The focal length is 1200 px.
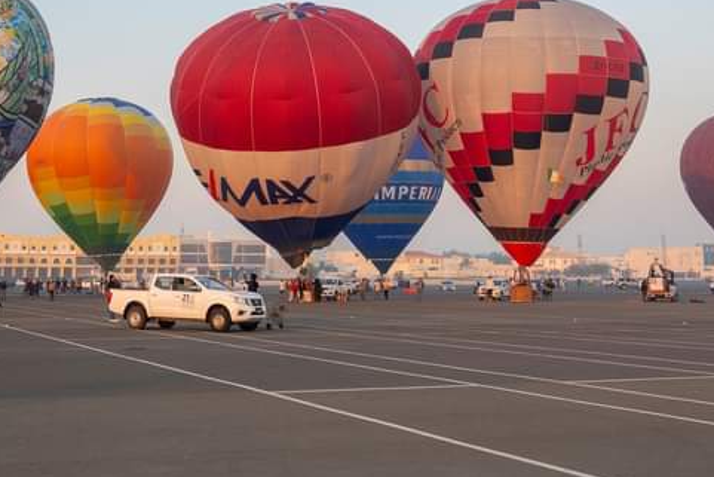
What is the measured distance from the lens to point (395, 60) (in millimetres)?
52973

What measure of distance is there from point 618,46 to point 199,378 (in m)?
40.8

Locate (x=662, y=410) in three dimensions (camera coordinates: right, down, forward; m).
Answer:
(3.79, 2.13, 15.81)

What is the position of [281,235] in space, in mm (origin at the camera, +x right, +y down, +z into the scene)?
(-3464, -148, 54716)

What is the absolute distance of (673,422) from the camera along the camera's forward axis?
14.6 m

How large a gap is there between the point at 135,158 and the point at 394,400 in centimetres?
5988

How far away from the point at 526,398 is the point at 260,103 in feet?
115

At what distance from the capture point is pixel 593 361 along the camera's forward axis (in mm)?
23869

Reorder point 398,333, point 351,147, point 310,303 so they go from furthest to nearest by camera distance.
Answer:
point 310,303 > point 351,147 > point 398,333

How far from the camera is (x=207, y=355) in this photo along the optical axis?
25.1 metres

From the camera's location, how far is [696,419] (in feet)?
48.9

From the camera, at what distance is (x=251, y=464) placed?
11.3 meters

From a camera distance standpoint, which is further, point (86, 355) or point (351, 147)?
point (351, 147)

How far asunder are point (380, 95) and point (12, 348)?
27.6 m

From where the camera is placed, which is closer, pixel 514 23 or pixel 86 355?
pixel 86 355

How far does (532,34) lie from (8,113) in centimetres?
2470

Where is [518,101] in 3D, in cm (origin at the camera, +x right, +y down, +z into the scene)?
(720, -617, 5464)

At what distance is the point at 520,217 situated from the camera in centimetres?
5756

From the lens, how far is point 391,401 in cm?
1639

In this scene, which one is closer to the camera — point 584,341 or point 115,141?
point 584,341

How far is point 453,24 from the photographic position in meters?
58.0

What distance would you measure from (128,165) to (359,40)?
86.6 feet

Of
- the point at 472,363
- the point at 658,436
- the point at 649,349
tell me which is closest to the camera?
the point at 658,436
